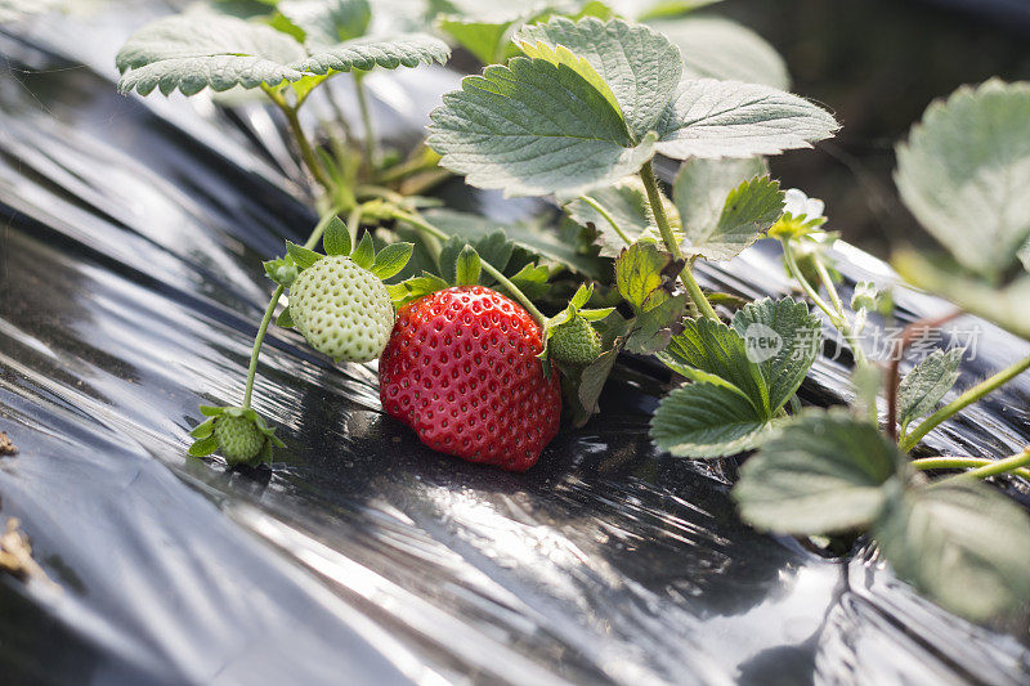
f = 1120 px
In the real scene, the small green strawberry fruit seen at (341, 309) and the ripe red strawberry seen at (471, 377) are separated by 0.032 m, point to point.
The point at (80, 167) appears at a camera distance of 0.301 m.
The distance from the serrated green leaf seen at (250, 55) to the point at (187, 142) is 0.092 m.
